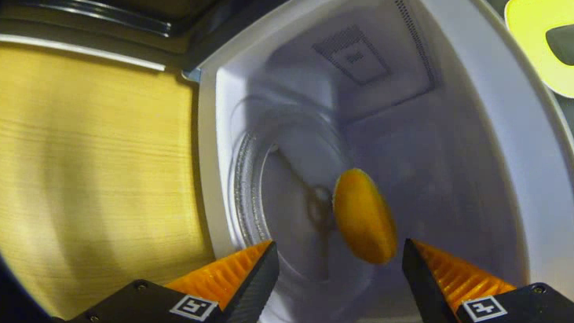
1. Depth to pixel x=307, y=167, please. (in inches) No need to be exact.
10 in
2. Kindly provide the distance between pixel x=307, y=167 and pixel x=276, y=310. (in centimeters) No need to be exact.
15 cm
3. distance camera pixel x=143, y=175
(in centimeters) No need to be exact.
17 cm
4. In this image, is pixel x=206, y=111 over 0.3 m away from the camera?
No
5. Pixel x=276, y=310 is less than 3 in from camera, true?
No
